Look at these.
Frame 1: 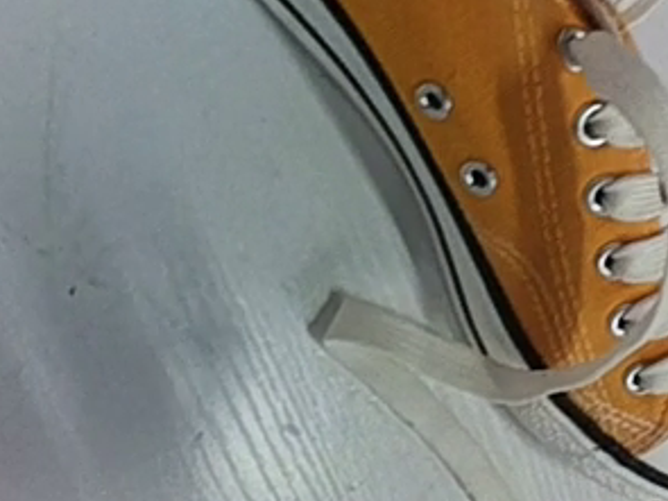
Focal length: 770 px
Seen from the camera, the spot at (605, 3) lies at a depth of 14.6 cm.
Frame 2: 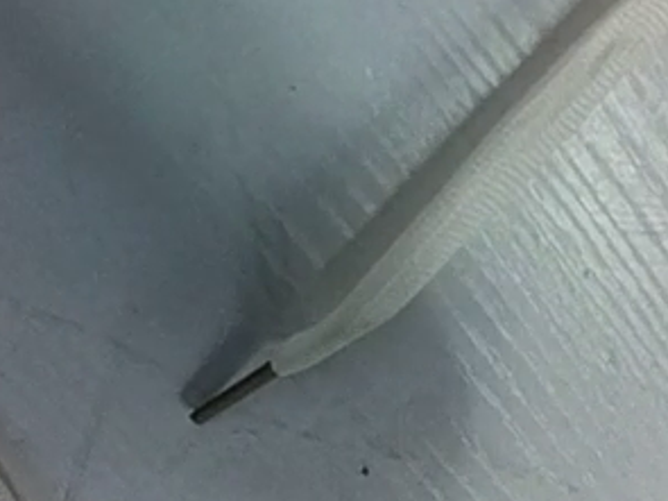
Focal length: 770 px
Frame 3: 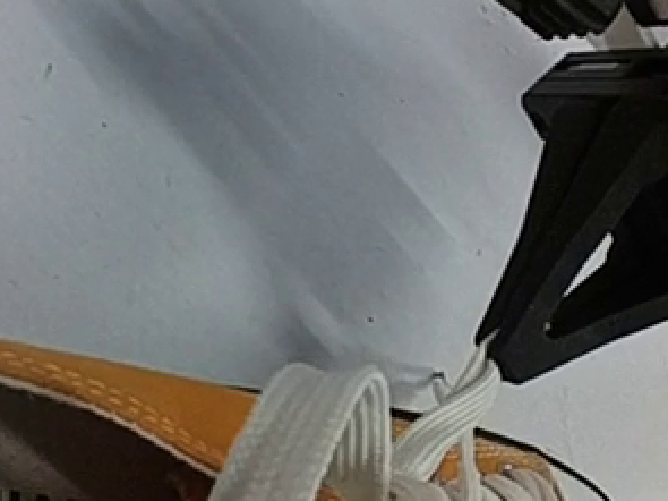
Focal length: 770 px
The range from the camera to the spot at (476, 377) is 19.1 cm.
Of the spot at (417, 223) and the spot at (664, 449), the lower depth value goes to the spot at (417, 223).
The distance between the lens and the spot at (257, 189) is 26.0 cm.
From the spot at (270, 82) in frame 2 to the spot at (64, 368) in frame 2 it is 5.6 cm.
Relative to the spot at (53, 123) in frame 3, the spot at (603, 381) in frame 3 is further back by 14.6 cm.
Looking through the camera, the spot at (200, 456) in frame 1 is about 18.6 cm away.
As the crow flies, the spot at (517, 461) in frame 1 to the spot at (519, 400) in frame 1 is 4.9 cm.
